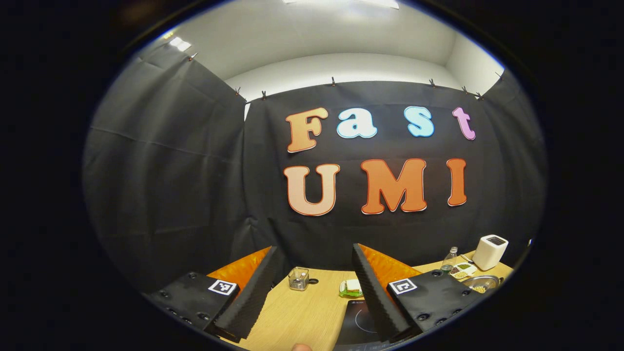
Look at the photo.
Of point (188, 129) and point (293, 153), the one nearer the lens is point (188, 129).
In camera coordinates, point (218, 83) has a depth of 27.9 inches.
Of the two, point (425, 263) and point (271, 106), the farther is point (271, 106).
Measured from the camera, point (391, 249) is 26.7 inches away.
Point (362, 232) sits 29.4 inches from the camera.
